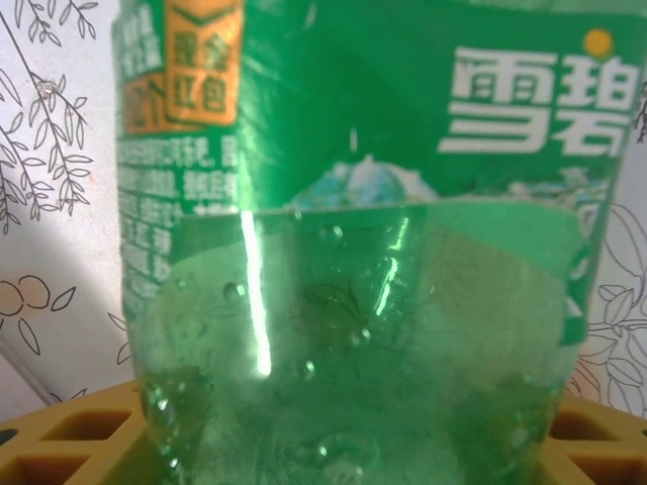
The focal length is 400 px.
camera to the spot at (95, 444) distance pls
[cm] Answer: Roughly 6.0 cm.
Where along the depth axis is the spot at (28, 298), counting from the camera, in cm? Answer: Roughly 9.9 cm.
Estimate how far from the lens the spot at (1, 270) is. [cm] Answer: Roughly 9.7 cm.
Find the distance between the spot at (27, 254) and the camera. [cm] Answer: Roughly 9.6 cm.
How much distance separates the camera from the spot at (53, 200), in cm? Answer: Roughly 9.2 cm.
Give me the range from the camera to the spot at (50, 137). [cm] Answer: Roughly 8.8 cm.
